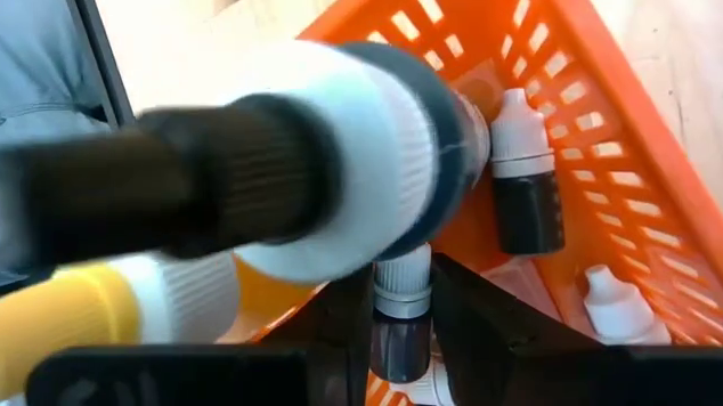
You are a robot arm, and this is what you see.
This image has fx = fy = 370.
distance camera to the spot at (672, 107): 0.10 meters.
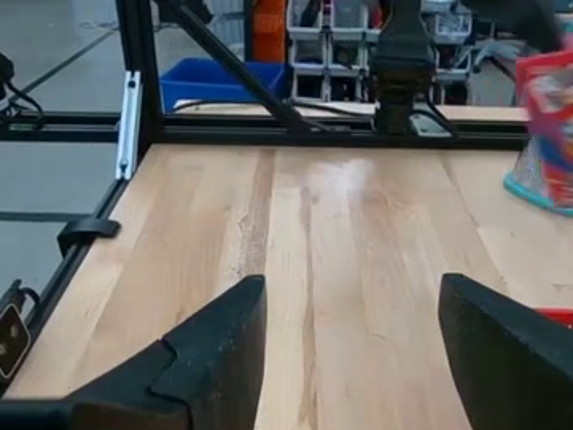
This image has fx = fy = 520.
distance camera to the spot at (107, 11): 5.00 meters.
